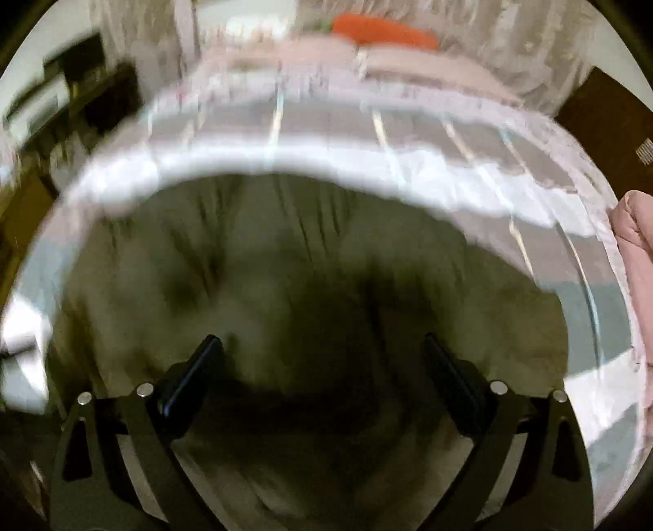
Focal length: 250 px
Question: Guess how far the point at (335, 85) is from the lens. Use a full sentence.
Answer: Relative to the camera, the point at (335, 85) sits at a depth of 56.7 cm.

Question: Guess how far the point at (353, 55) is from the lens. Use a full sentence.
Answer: Relative to the camera, the point at (353, 55) sits at a depth of 67.1 cm.

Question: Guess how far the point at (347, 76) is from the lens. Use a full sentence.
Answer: Relative to the camera, the point at (347, 76) sits at a depth of 62.3 cm.

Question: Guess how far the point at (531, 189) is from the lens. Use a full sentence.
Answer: Relative to the camera, the point at (531, 189) sits at a depth of 35.6 cm.

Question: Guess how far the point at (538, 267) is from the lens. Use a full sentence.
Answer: Relative to the camera, the point at (538, 267) sits at a depth of 26.2 cm.

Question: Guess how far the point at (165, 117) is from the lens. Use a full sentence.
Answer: Relative to the camera, the point at (165, 117) sits at a depth of 50.0 cm.

